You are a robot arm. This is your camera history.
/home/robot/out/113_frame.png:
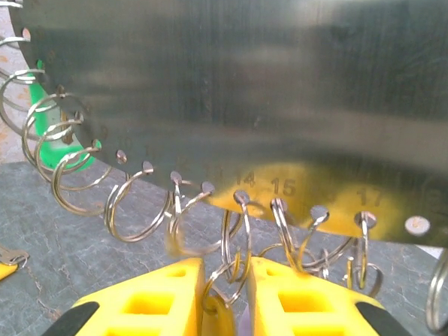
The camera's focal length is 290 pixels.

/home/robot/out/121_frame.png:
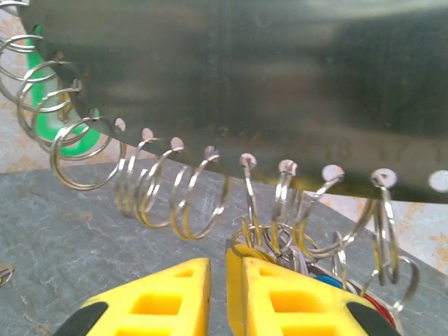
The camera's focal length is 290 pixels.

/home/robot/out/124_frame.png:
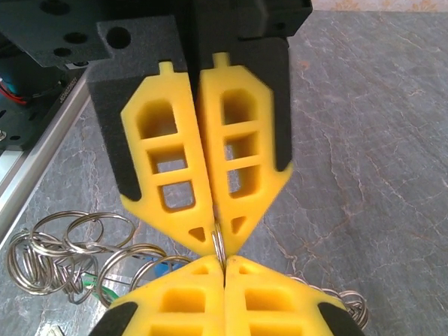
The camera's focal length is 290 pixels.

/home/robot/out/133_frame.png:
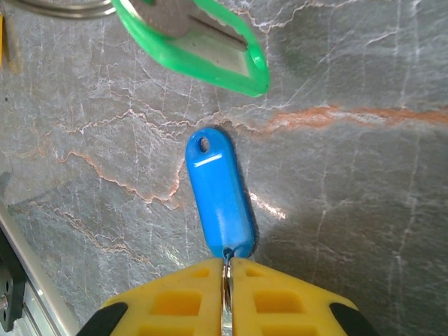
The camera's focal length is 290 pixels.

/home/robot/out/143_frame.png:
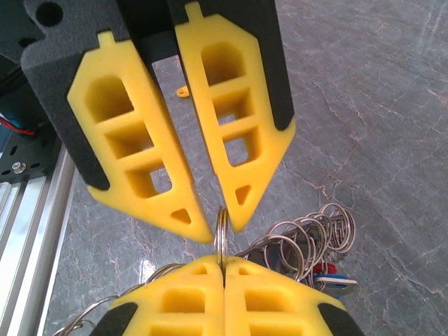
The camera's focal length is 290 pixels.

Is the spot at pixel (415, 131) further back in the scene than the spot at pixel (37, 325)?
Yep.
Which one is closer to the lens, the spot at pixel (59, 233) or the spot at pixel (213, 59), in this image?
The spot at pixel (213, 59) is closer.
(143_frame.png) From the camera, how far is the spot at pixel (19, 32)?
8.4 cm, roughly.
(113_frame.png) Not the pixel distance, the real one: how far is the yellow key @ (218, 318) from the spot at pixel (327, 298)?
~3.5 cm
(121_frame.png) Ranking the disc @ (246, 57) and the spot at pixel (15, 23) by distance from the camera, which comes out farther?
My answer is the spot at pixel (15, 23).
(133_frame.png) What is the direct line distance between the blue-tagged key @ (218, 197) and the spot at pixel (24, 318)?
27.3 cm
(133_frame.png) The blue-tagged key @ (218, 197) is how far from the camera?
The camera is 10.2 cm from the blue-tagged key @ (218, 197).
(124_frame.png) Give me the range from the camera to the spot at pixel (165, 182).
Estimated at 8.7 cm.
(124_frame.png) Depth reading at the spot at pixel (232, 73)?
It's roughly 8.3 cm from the lens.
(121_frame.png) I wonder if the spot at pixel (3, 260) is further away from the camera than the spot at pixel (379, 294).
Nope.
